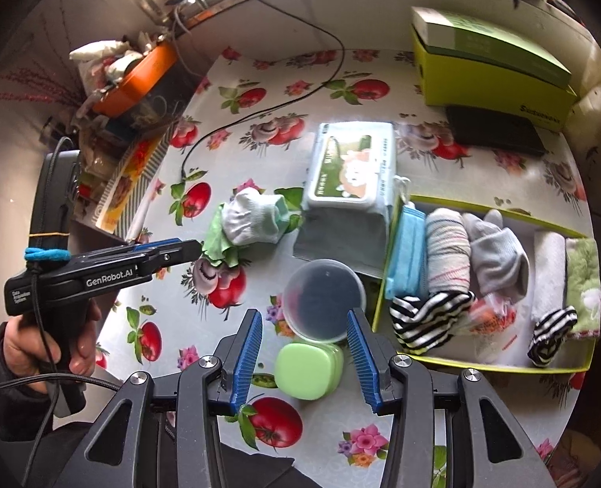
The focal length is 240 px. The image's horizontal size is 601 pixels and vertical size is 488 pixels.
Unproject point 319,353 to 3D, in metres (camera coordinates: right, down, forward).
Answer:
(0.015, 0.087, 0.178)

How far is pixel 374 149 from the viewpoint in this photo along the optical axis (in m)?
0.22

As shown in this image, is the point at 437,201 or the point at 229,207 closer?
the point at 437,201

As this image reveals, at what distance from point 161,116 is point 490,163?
29.11 inches

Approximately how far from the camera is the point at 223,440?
0.23 m

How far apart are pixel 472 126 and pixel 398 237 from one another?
22.9cm

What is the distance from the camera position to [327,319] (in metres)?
0.19

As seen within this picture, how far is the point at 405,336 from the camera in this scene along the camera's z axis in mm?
179

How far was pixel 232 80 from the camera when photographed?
0.46 meters

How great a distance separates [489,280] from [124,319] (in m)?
0.55

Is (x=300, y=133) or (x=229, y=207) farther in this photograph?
(x=300, y=133)

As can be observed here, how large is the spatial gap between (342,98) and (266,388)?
44.0 centimetres

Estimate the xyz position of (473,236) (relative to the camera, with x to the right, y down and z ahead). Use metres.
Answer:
(0.164, -0.009, 0.186)

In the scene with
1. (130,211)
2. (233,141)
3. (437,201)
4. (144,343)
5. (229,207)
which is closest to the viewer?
(437,201)

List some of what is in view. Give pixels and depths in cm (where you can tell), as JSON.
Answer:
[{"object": "clear round lid", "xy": [323, 294]}, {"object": "orange bowl", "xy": [136, 82], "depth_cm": 37.7}, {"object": "white sock", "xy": [251, 216], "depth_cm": 27.6}, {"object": "black phone", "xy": [495, 131]}, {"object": "yellow-green box", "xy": [488, 66]}, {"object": "green cloth", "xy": [217, 243], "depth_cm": 31.5}]

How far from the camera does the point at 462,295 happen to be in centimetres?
16.7

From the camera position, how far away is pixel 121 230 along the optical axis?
0.43m

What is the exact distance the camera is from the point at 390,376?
2.80 inches
